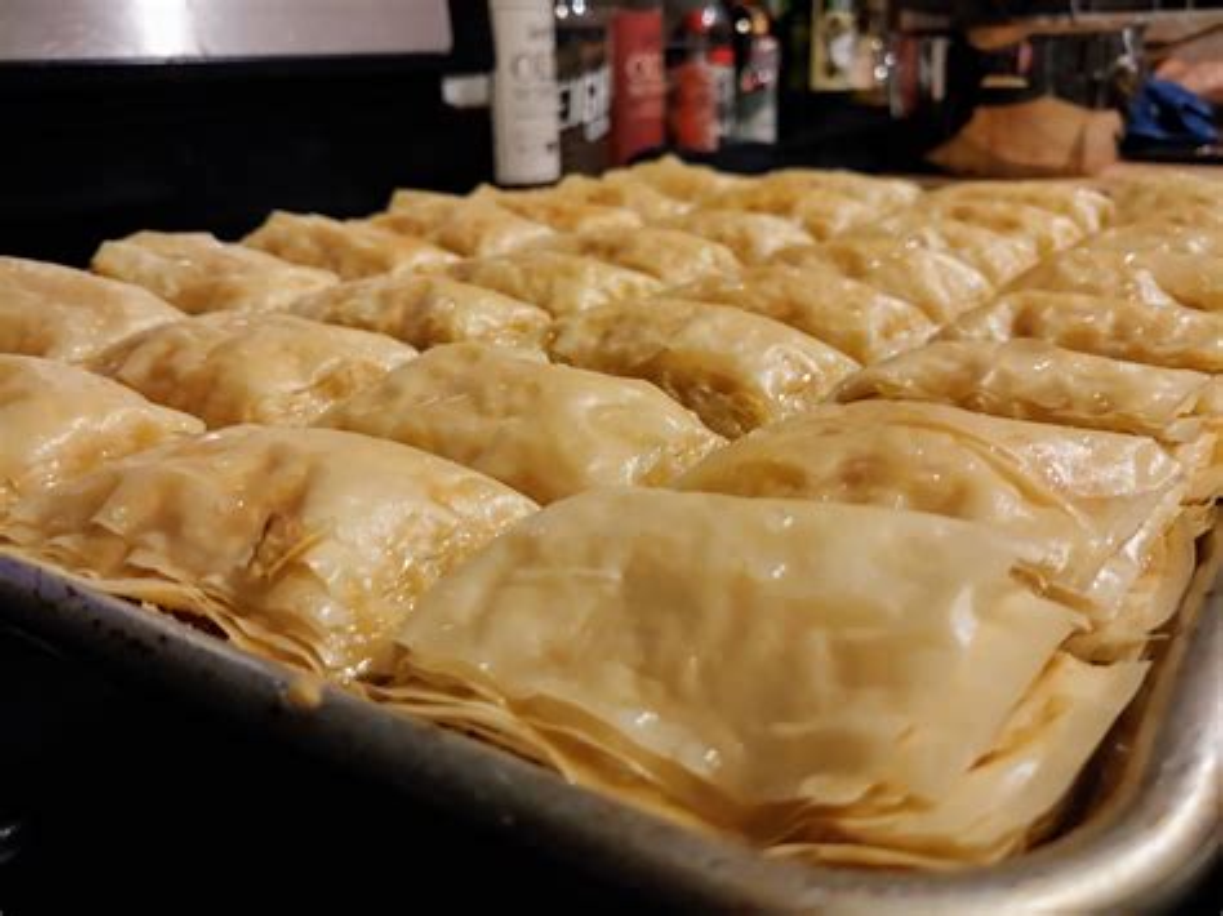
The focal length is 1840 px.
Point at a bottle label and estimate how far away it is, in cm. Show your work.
Pixel: (636, 83)
Edges: (628, 161), (638, 11)
Span in pixels = √((638 - 628)² + (161 - 11)²) = 150 px
Real span ≈ 10.0 cm
Distance = focal length · real span / span in pixels = 1840 · 10.0 / 150 = 122.7 cm
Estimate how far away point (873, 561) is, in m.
0.634
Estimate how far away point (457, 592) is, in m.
0.656
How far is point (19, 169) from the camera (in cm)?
92.5
